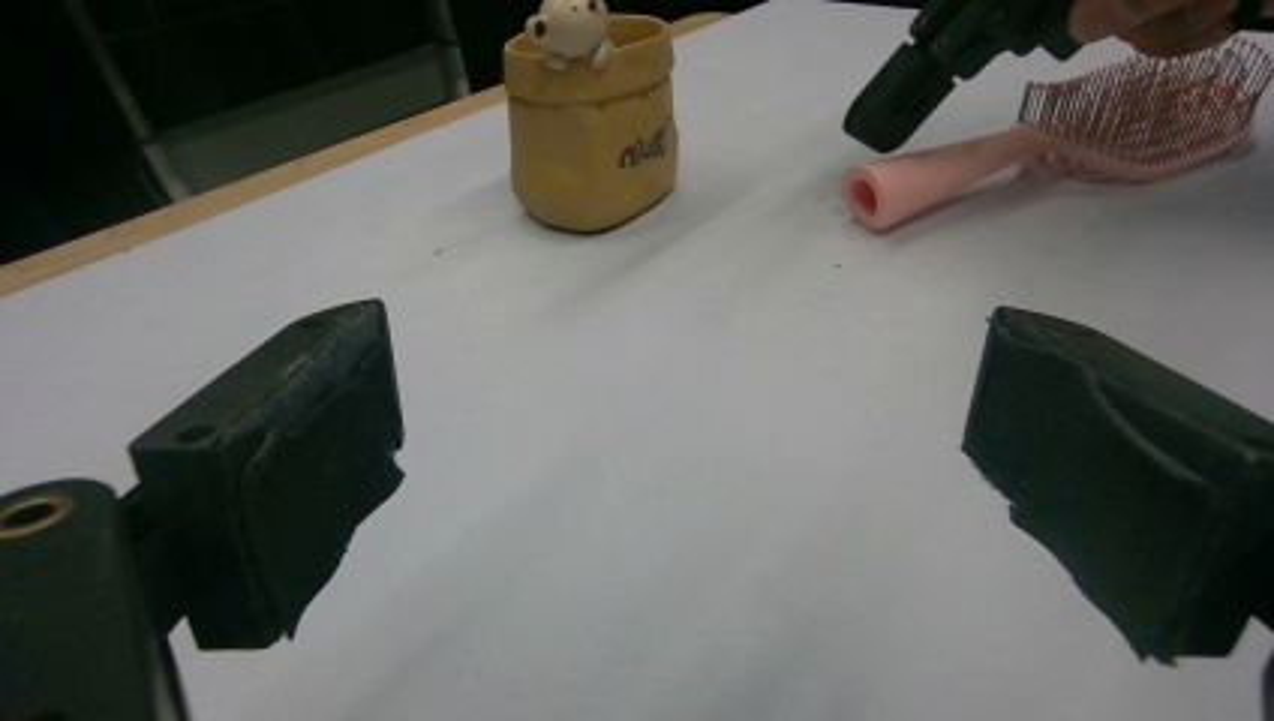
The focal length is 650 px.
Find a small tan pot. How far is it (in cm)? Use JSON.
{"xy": [590, 115], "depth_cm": 27.3}
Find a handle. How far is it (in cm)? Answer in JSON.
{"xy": [896, 187], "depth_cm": 27.2}
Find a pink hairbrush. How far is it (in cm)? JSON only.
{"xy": [1131, 124], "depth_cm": 31.3}
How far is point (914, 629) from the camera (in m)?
0.152
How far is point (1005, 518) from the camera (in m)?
0.173
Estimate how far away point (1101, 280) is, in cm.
24.9
